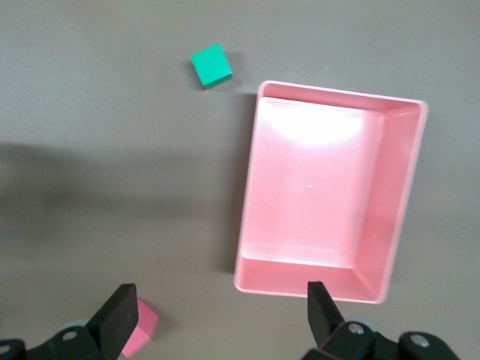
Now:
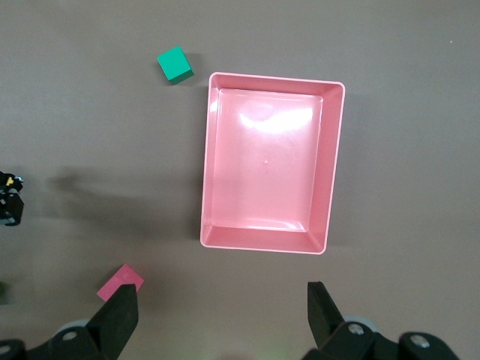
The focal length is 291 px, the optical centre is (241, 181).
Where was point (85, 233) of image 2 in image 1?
[91, 261]
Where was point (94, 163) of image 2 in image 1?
[104, 180]
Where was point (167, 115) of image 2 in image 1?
[196, 126]
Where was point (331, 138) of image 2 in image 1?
[398, 165]
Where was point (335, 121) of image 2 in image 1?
[406, 145]
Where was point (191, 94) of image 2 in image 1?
[227, 103]
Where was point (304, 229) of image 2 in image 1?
[350, 265]
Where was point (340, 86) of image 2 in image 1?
[417, 105]
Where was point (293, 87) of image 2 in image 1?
[354, 101]
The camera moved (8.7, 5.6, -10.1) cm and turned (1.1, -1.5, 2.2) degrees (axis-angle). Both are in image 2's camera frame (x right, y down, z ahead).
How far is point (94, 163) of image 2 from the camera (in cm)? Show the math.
Match in image 1: (104, 180)
Lens distortion: small
With the camera's turn undone = (104, 180) rotated by (-1.1, 1.5, -2.2) degrees = (113, 191)
Parallax in y = 191 - 163 = 28 px
Pixels from centre = 191 - 181 = 10 px
Depth = (focal length × move down - pixels from centre × move ahead) / parallax = (291 × 5.6 - 10 × (-10.1)) / 28 = (1629.6 - (-101)) / 28 = 1730.6 / 28 = 61.8 cm
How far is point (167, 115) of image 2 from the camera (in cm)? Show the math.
Match in image 1: (196, 126)
Lens distortion: small
With the camera's turn undone = (196, 126) rotated by (-1.1, 1.5, -2.2) degrees = (202, 134)
Parallax in x = 202 - 167 = 35 px
Pixels from centre = 202 - 241 = -39 px
Depth = (focal length × move right - pixels from centre × move ahead) / parallax = (291 × 8.7 - (-39) × (-10.1)) / 35 = (2531.7 - 393.9) / 35 = 2137.8 / 35 = 61.1 cm
